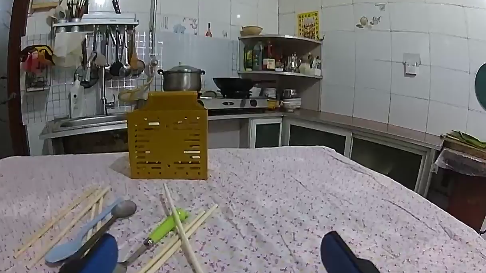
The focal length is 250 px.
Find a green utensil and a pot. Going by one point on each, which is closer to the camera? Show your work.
Green utensil: at (167, 224), depth ≈ 28.9 cm
Pot: at (182, 78), depth ≈ 138.7 cm
Compare the depths: 28.9 < 138.7
Closer: green utensil
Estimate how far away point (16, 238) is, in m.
0.230
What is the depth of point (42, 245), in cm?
22.9
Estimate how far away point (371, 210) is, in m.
0.321
